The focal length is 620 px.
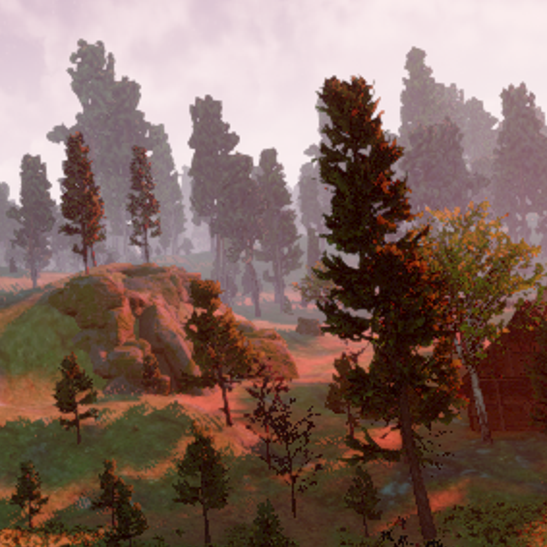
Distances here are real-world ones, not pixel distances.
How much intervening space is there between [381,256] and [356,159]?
545 cm

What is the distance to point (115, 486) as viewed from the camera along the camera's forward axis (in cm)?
3591

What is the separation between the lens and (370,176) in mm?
31882

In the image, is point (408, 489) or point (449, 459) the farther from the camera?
point (449, 459)

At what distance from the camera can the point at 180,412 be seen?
165 ft

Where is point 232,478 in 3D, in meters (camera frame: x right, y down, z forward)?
(-3.01, 13.31, 41.78)

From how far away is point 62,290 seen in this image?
2289 inches

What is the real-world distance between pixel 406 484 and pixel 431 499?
2123mm

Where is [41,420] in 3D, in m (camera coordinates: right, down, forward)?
(-17.47, 10.80, 45.05)

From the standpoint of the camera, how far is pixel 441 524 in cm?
3578

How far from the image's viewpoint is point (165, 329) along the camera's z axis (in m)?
59.6

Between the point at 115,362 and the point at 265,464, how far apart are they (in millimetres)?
18316

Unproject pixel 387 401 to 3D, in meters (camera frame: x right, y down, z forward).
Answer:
(5.65, 6.51, 33.92)

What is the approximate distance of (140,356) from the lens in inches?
2220

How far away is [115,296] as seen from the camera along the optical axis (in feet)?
190

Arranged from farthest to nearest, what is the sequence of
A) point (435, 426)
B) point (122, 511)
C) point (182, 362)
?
point (182, 362), point (435, 426), point (122, 511)

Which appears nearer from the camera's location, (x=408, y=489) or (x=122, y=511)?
(x=122, y=511)

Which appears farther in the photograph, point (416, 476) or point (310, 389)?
point (310, 389)

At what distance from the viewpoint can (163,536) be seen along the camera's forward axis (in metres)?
34.7

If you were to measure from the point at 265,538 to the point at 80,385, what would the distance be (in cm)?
1835

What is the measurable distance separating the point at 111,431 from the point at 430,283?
85.9ft

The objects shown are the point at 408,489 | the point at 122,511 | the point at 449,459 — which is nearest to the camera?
the point at 122,511

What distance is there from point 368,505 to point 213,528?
8.73 meters
